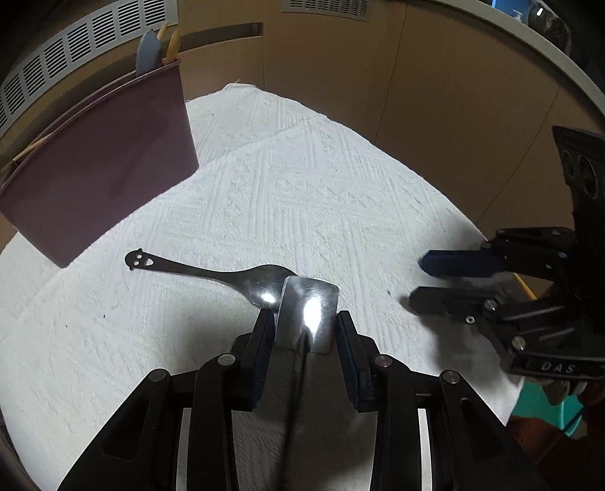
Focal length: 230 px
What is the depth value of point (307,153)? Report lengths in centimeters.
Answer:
20.5 cm
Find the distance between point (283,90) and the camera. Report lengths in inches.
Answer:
15.7 in
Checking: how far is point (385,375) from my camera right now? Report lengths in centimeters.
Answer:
6.9 cm
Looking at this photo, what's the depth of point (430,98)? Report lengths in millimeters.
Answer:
466 mm
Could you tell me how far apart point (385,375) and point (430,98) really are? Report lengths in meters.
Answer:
0.700 m
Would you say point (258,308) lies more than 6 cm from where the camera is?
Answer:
yes
